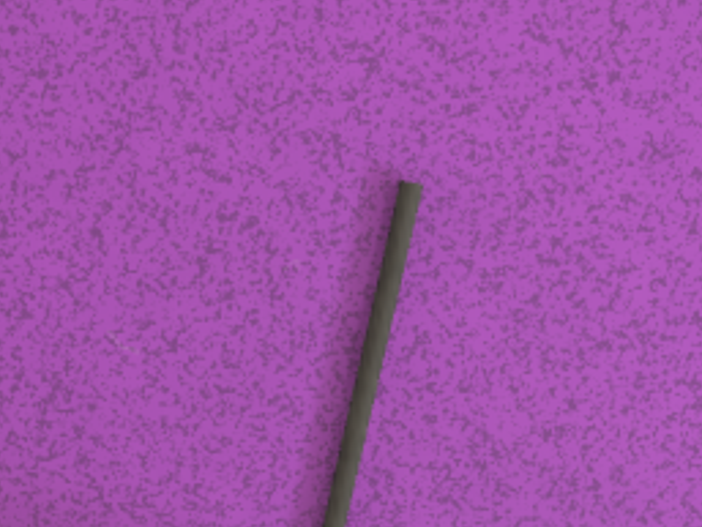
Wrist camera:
<question>the camera and the spot at (233,129) more than 20 in apart?</question>
<answer>Nope</answer>
<question>Give me the range from the camera to the spot at (564,110). Use inches.</question>
<answer>9.1 in</answer>
<question>From the camera, how far is the spot at (211,211), in inches?</question>
<answer>8.7 in</answer>
<question>Please determine how far apart the spot at (211,211) and the spot at (233,129) are. Use inches.</question>
<answer>0.7 in</answer>
<question>distance camera the spot at (580,309)
Use inches.</question>
<answer>9.4 in</answer>
